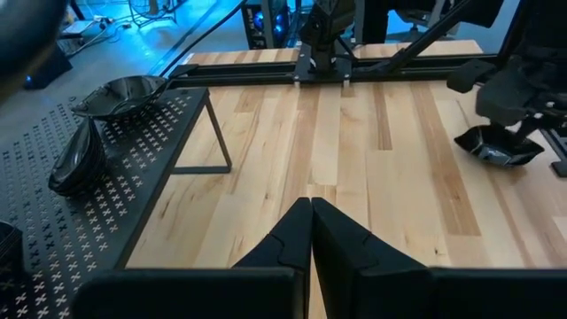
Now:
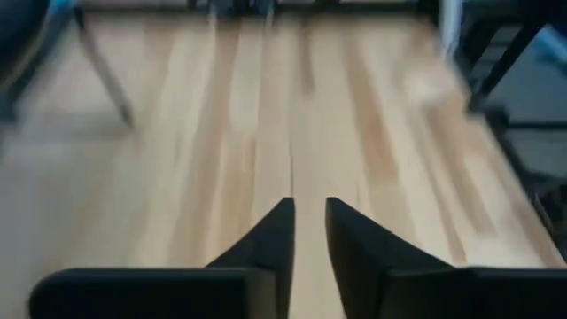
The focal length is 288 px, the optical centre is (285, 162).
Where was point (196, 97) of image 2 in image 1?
[283, 150]
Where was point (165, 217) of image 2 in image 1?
hidden
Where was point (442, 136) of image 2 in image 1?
[525, 191]
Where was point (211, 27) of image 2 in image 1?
[295, 90]
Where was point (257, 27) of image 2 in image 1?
[336, 88]
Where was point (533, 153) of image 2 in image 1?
out of view
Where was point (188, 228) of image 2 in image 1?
hidden
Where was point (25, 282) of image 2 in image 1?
hidden
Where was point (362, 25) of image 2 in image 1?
[434, 83]
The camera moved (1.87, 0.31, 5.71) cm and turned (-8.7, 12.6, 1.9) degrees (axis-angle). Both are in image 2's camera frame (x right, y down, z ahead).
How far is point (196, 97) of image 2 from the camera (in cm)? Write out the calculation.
In image 1: (283, 150)
Lens distortion: small
With the camera's turn undone = (283, 150) rotated by (8.7, -12.6, -1.9) degrees = (217, 106)
Shift in x = 217 - 196 = 21 px
Pixels from centre = 217 - 285 = -68 px
Depth = (focal length * move right - pixels from centre * move ahead) / shift = (288 * 1.87 - (-68) * 5.71) / 21 = (538.56 - (-388.28)) / 21 = 926.84 / 21 = 44.1 cm
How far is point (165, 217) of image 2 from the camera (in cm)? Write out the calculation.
In image 1: hidden, so can't triangulate
Estimated depth: about 31.9 cm
